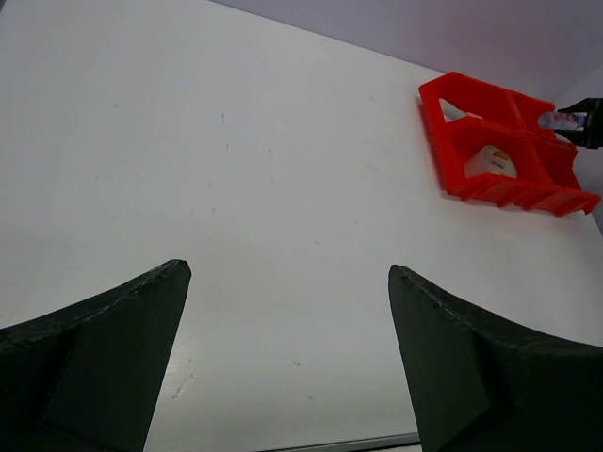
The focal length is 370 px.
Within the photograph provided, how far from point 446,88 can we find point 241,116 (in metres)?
0.417

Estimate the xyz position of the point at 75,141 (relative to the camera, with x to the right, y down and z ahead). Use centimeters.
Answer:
(-27.2, -10.6, 44.2)

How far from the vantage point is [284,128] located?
1.885ft

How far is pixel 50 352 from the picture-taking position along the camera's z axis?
2.75 inches

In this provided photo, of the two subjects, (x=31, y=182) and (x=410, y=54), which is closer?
(x=31, y=182)

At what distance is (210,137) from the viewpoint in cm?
51.8

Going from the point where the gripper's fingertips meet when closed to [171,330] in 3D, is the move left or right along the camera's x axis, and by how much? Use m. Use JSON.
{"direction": "left", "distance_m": 0.041}

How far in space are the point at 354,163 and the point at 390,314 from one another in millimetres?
244

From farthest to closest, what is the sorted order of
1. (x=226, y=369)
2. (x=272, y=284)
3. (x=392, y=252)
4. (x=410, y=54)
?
(x=410, y=54)
(x=392, y=252)
(x=272, y=284)
(x=226, y=369)

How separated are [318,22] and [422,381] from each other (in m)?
0.740

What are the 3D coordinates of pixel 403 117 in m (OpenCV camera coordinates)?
(0.194, -0.213, 0.701)

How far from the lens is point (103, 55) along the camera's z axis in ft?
1.680

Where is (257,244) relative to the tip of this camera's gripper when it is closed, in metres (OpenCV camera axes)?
(-0.050, 0.002, 0.321)

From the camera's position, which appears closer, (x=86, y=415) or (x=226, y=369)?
(x=86, y=415)

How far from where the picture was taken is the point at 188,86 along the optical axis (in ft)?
1.782

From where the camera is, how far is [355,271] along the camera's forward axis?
1.662 ft

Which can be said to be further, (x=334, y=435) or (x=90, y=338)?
(x=334, y=435)

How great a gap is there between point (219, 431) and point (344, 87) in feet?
1.900

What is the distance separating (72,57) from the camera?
1.612 ft

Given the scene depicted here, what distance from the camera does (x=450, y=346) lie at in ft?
0.286

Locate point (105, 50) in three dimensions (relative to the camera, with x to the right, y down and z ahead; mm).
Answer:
(-276, -253, 517)

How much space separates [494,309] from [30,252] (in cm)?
61.4

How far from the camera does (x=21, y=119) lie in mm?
430

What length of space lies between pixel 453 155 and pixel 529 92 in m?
0.471

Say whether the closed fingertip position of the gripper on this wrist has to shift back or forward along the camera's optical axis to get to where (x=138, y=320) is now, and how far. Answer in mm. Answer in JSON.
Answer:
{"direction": "back", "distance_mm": 42}

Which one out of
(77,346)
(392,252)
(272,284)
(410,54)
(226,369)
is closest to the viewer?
(77,346)

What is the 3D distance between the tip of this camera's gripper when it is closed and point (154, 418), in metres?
0.292
